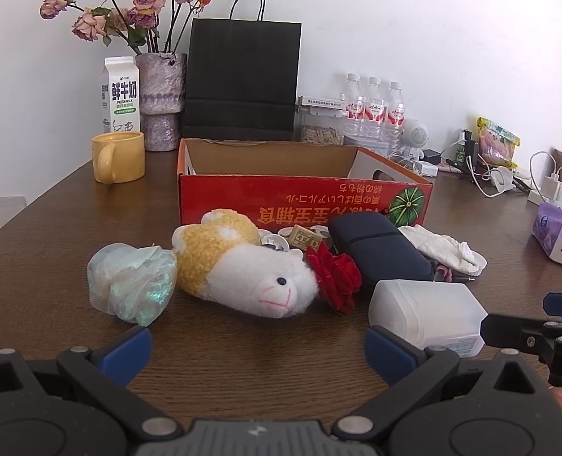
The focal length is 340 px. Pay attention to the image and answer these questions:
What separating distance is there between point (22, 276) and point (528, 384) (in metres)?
0.379

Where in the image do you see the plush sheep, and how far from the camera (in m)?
[247, 270], 0.237 m

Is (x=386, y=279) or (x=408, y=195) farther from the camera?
(x=408, y=195)

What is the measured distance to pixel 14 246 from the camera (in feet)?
1.001

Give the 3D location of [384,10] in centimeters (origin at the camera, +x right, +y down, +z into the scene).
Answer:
(29.6, -60.8, 75.9)

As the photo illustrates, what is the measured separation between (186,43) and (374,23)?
50.5 cm

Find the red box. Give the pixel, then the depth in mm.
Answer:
(304, 202), 383 mm

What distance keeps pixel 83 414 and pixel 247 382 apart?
6.23 inches

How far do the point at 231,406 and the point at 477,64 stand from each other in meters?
1.128

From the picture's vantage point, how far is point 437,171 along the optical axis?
0.800 m

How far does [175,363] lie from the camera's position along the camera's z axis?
0.667 feet

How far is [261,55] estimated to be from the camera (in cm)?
69.2

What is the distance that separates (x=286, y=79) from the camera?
0.714 meters

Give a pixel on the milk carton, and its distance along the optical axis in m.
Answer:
(120, 101), 0.632 m

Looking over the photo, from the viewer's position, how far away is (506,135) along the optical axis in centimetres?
91.7

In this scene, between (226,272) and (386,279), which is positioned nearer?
(226,272)

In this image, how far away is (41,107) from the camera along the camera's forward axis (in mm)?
741

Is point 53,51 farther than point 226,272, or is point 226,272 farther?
point 53,51

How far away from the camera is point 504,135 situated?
91.6 cm

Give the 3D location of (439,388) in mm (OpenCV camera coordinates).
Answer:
(43, 42, 75)
